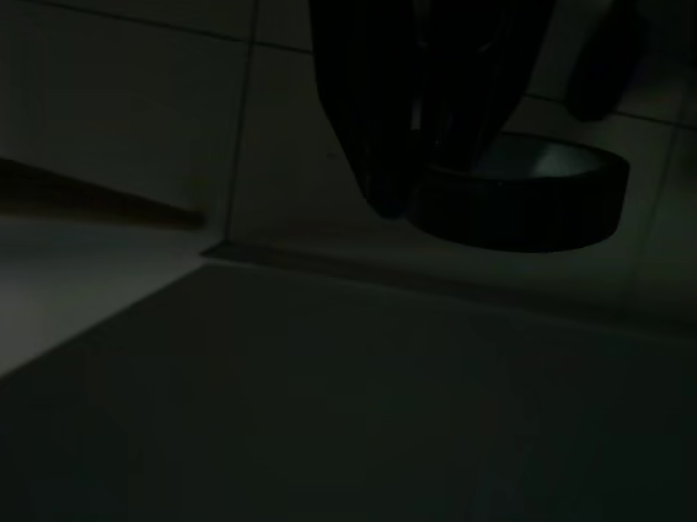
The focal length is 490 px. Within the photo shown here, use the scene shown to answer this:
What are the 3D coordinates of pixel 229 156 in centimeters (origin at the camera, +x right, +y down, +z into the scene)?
(-16.6, -14.6, 68.9)

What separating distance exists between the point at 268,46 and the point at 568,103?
1.391 feet

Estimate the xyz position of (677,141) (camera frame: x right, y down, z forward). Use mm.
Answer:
(468, -169, 670)

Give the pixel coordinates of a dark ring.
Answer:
(526,197)

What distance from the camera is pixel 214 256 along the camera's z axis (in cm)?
68.0

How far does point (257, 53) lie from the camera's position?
68.4cm

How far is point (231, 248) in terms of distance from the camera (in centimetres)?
71.6

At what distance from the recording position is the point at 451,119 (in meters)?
0.079

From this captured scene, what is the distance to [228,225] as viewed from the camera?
2.365 feet

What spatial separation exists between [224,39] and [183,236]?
0.897 ft

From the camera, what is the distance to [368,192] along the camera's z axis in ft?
0.306

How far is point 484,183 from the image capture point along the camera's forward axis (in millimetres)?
86

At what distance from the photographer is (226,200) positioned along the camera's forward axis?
0.701m
